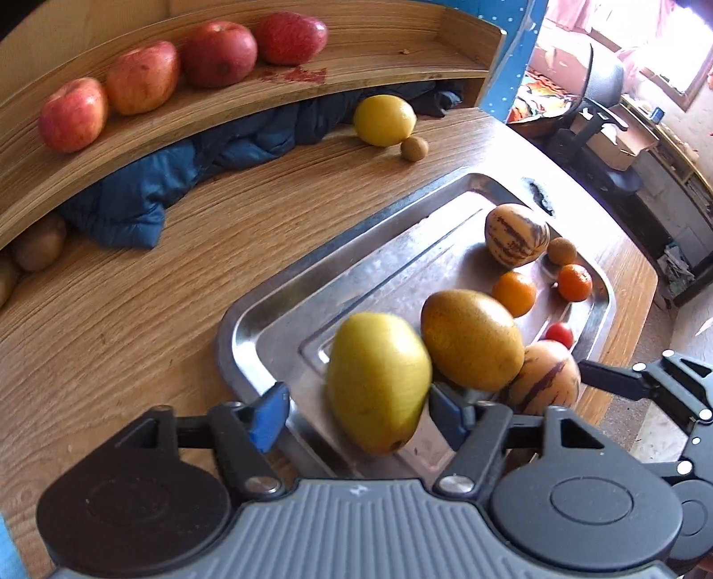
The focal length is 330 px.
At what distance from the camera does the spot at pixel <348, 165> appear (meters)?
Approximately 0.285 m

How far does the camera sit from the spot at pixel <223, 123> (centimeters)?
Approximately 21.6 cm

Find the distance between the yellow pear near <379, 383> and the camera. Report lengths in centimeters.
Approximately 13.3 cm

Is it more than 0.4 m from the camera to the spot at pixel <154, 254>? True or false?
False

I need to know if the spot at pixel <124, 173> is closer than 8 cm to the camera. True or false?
False

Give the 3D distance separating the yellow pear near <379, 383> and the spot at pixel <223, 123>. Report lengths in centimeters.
Approximately 22.7 cm

